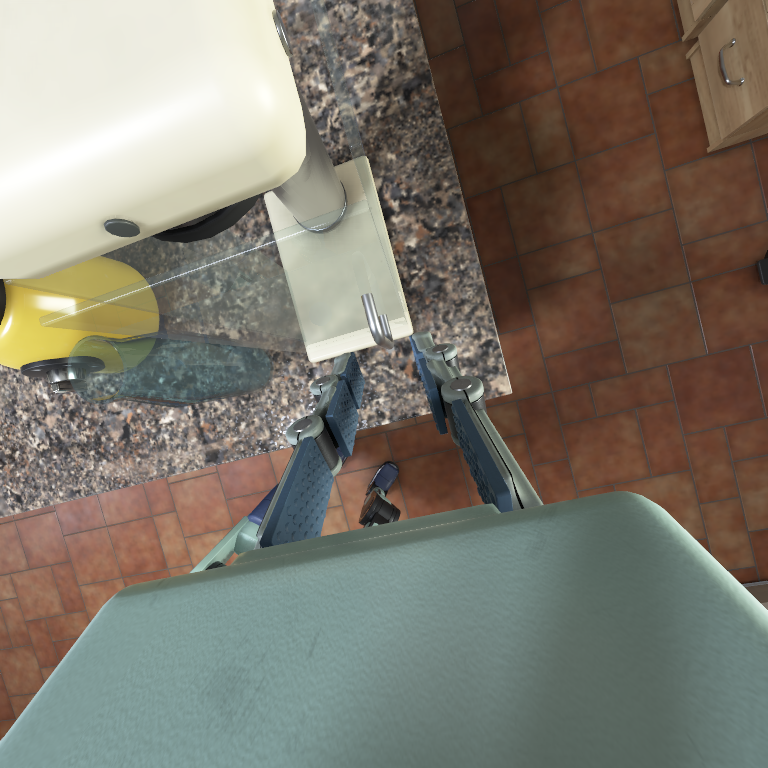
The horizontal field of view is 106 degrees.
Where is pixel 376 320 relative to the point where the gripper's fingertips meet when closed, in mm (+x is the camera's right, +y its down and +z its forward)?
(-7, -36, 19)

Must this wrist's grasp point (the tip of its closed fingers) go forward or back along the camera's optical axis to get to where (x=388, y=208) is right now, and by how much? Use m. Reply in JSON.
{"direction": "forward", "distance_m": 0.210}

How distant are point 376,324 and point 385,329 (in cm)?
8.0

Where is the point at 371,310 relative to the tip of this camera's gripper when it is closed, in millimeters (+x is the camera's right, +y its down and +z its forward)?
(-10, -42, 18)

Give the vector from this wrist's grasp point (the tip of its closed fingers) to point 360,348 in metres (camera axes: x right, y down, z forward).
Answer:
(-0.033, -0.042, 0.216)

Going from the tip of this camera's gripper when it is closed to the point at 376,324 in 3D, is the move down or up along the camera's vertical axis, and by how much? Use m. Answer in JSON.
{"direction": "up", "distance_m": 0.033}

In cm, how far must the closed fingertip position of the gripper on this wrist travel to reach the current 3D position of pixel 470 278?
26.6

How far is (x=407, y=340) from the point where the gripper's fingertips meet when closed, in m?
0.227

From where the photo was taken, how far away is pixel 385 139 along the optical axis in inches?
14.77

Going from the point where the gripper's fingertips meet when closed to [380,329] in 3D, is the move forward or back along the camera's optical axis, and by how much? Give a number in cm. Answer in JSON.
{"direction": "forward", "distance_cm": 2.2}

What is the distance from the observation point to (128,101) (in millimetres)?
62

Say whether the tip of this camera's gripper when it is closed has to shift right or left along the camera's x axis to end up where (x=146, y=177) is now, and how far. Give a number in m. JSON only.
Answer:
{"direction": "left", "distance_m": 0.061}

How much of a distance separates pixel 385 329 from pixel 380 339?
75mm

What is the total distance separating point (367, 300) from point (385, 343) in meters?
0.034

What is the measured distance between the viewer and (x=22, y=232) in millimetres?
78

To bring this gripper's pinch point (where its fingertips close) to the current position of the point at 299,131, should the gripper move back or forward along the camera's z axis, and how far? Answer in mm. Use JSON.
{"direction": "back", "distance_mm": 94}

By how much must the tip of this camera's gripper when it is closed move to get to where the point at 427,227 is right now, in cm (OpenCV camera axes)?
(5.6, -20.0, 20.5)

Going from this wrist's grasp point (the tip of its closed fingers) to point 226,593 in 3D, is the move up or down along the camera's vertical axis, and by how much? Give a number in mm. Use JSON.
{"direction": "down", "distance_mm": 39}

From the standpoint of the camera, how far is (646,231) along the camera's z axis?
1.140 metres

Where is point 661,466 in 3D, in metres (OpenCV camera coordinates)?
(1.155, 0.343, 1.189)
